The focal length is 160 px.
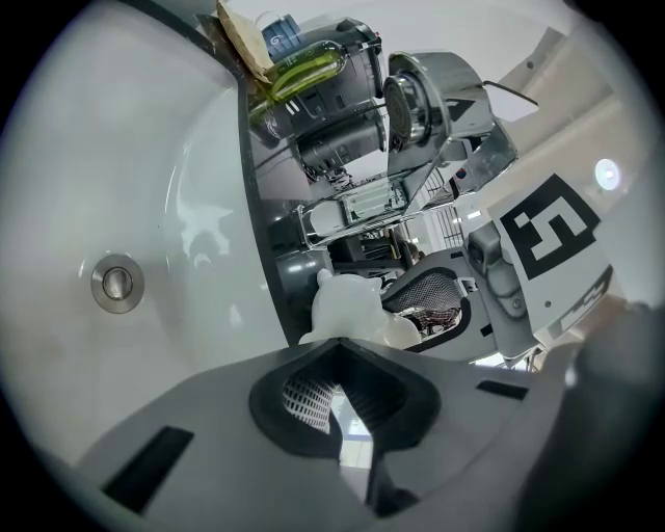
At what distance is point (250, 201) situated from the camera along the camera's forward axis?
0.110m

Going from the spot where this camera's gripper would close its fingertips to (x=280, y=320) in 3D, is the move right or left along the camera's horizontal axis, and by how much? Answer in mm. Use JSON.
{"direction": "left", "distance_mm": 50}

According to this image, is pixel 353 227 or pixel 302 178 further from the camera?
pixel 302 178

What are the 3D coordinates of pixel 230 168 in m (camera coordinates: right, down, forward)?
(-0.082, -0.073, 0.098)

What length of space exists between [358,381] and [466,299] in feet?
0.336

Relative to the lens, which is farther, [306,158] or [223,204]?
[306,158]

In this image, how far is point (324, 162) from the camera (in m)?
1.563

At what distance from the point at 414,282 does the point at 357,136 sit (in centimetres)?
168.8

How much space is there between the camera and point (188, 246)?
65 millimetres

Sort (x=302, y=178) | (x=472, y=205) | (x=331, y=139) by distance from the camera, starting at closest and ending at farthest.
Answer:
(x=302, y=178) < (x=331, y=139) < (x=472, y=205)

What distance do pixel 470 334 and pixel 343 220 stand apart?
13.8 cm

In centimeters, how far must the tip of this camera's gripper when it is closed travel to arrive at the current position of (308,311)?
4.1

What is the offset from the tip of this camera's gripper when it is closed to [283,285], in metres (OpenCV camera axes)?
(-0.047, -0.036, 0.006)

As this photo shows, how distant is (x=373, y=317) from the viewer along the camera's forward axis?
0.389ft

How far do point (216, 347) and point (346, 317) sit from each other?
88 millimetres

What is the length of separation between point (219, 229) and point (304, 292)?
0.085 m

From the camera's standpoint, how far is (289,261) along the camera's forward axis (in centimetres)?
12.9

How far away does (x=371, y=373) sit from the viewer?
0.244ft

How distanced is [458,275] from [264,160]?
0.675 ft

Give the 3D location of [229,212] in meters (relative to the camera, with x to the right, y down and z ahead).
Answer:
(-0.073, -0.035, 0.094)

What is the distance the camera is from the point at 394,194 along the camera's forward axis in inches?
4.92

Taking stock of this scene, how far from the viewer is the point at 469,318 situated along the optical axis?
0.090 meters

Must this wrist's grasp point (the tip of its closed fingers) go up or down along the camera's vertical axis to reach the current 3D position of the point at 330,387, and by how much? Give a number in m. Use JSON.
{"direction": "down", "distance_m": 0.036}

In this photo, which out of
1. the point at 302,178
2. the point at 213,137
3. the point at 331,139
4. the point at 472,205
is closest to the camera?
the point at 213,137

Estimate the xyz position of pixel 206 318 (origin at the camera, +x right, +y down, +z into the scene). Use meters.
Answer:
(-0.067, 0.029, 0.066)

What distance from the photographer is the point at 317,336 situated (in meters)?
0.113

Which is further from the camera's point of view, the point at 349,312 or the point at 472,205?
the point at 472,205
